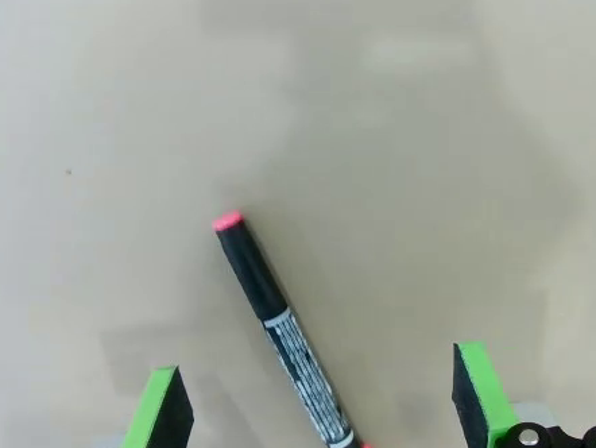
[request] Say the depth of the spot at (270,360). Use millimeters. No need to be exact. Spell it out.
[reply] One hundred sixty-one millimetres
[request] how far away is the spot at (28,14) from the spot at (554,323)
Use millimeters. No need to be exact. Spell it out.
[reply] Two hundred eight millimetres
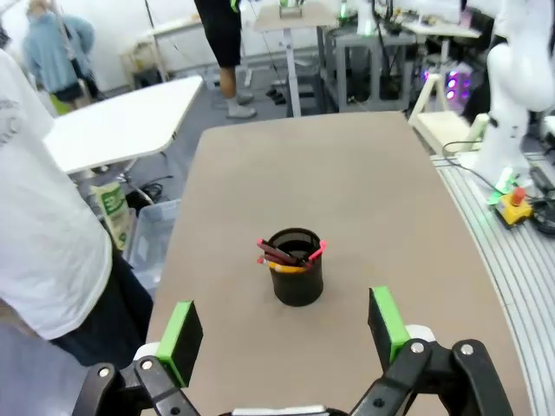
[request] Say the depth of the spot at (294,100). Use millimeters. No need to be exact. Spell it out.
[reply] Two thousand two hundred ninety-six millimetres
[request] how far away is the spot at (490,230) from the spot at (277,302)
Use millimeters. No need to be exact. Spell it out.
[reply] Five hundred eighty-eight millimetres
